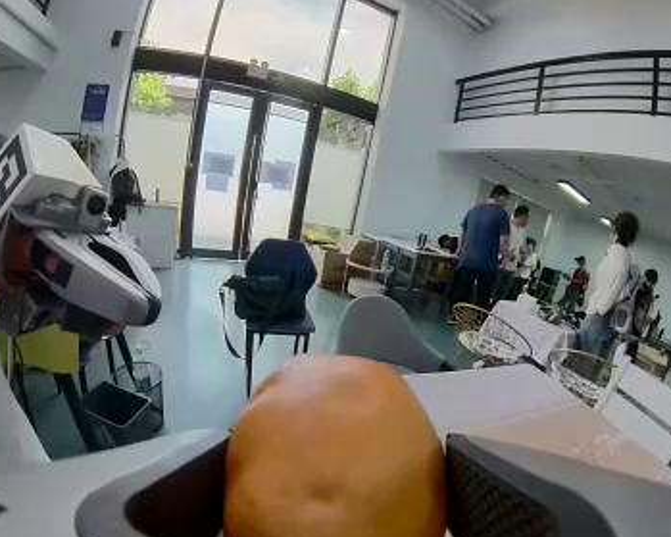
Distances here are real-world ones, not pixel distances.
[INFO] the point at (556, 316) to the point at (595, 145) dist: 2.18 m.
[INFO] closer one (the point at (595, 145), the point at (245, 153)): The point at (595, 145).
[INFO] the point at (556, 316) depth estimate: 1.74 m.
[INFO] the point at (408, 280) observed depth: 3.63 m.
[INFO] the point at (189, 368) or the point at (191, 164) nearer camera: The point at (189, 368).
